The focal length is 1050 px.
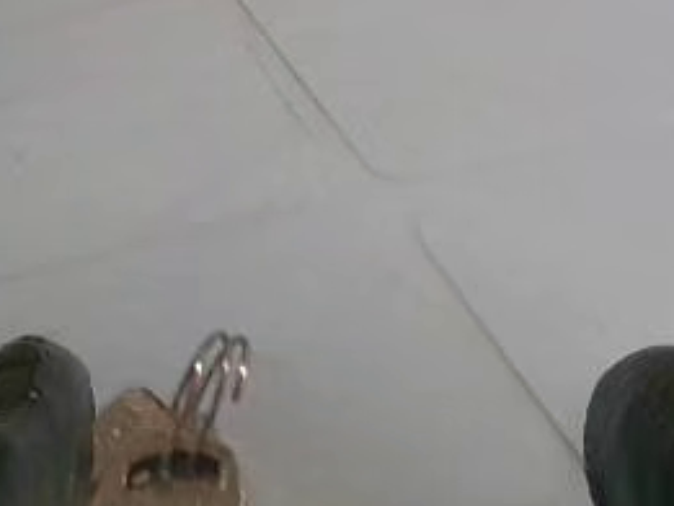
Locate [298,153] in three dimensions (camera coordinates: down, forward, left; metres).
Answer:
(-0.018, 0.195, 0.008)

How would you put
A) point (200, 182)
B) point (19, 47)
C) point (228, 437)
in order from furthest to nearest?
point (19, 47), point (200, 182), point (228, 437)

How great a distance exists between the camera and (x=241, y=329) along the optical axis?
15.4 centimetres

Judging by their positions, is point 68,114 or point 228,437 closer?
point 228,437

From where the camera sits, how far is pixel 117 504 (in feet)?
0.403

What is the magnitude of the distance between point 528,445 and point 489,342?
0.020 meters

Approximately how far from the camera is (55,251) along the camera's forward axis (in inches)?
7.03

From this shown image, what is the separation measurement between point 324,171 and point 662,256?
2.42 inches

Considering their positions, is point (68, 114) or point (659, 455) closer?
point (659, 455)

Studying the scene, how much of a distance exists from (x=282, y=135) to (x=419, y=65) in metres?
0.035

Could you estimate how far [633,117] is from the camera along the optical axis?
0.626ft

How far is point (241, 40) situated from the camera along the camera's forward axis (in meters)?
0.240

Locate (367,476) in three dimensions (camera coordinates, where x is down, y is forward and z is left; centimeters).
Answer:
(2.8, 12.7, -0.3)

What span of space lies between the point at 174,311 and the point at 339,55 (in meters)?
0.088

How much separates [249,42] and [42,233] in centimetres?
7.7

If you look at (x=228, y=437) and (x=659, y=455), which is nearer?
(x=659, y=455)

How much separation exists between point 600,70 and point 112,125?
0.097 metres

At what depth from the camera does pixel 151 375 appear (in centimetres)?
14.8

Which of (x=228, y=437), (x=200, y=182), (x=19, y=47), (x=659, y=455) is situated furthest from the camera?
(x=19, y=47)

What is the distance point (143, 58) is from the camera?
9.44 inches

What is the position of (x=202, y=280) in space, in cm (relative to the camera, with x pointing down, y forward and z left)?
(0.4, 16.6, 2.2)

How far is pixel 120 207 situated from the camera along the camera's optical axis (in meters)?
0.188

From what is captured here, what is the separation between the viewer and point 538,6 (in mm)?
234
